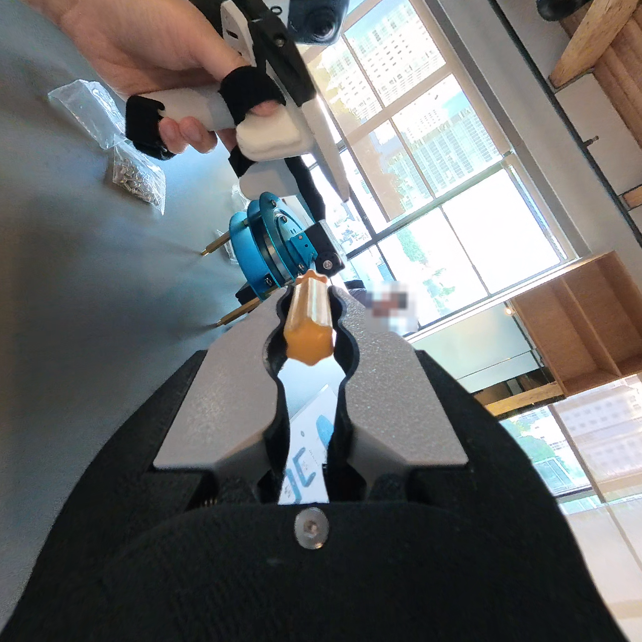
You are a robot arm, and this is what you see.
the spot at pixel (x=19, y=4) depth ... 0.204 m.
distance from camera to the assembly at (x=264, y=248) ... 0.201 m.
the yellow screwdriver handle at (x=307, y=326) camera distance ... 0.096 m.
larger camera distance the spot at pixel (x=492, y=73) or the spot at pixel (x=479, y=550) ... The spot at pixel (x=492, y=73).
